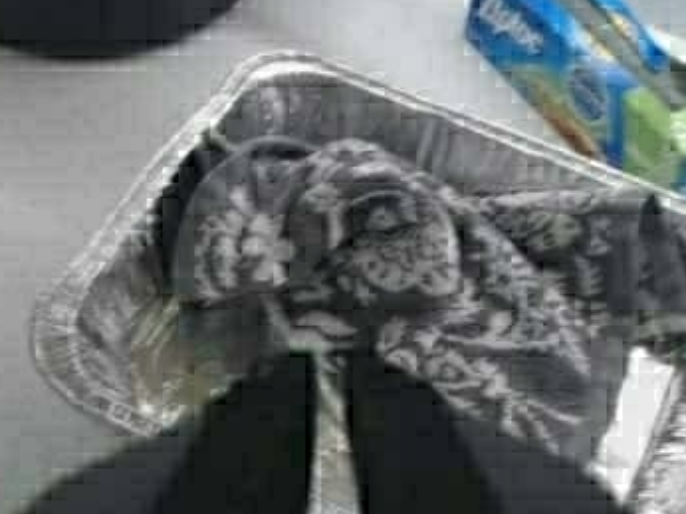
range to the spot at pixel (330, 235) - 0.624 m
the spot at pixel (607, 362) depth - 0.635 m
lens-to-spot at pixel (173, 203) distance - 0.637 m
the spot at pixel (639, 233) depth - 0.631 m
the spot at pixel (516, 116) camera distance - 0.749 m
lens-to-spot at pixel (165, 298) distance - 0.654 m
the spot at pixel (411, 268) depth estimate - 0.620 m
